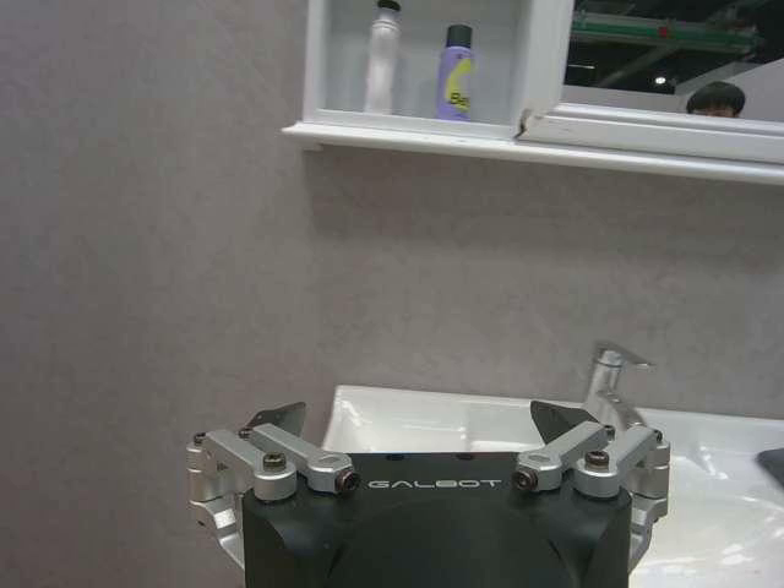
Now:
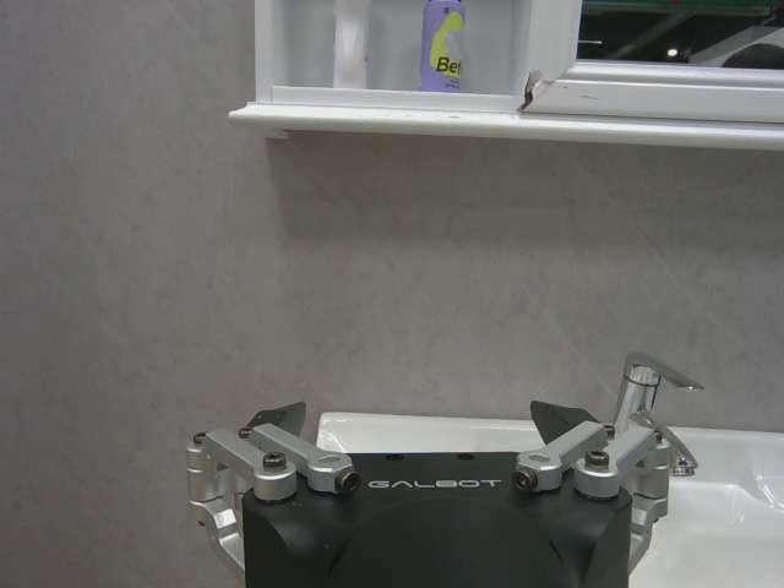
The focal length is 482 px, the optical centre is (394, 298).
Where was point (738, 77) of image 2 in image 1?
[683, 121]
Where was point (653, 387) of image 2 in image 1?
[617, 368]
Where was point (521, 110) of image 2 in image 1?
[516, 138]
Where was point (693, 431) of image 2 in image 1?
[653, 412]
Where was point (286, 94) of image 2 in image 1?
[326, 116]
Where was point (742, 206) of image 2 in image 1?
[694, 223]
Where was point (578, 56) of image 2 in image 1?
[563, 97]
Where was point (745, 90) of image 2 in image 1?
[690, 131]
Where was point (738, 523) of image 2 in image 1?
[683, 484]
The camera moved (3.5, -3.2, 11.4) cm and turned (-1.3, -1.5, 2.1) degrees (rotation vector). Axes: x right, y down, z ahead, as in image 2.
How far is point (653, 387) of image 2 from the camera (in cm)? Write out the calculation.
Same point in image 1: (617, 368)
Lens distortion: small
With the camera's turn undone = (617, 368) rotated by (1.3, 1.5, -2.1) degrees = (634, 349)
Parallax in y = 349 − 387 = -38 px
Pixels from centre = 349 − 298 = 51 px
Depth = (focal length × move down − pixels from centre × move ahead) / parallax = (482 × (-3.2) − 51 × 11.4) / (-38) = (-1542.4 − 581.4) / (-38) = -2123.8 / (-38) = 55.9 cm
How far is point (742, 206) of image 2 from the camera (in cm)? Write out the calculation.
Same point in image 1: (694, 223)
Lens distortion: small
With the camera's turn undone = (694, 223) rotated by (1.3, 1.5, -2.1) degrees = (710, 199)
Parallax in x = 710 − 742 = -32 px
Pixels from centre = 710 − 394 = 316 px
Depth = (focal length × move right − pixels from centre × move ahead) / parallax = (482 × 3.5 − 316 × 11.4) / (-32) = (1687 − 3602.4) / (-32) = -1915.4 / (-32) = 59.9 cm
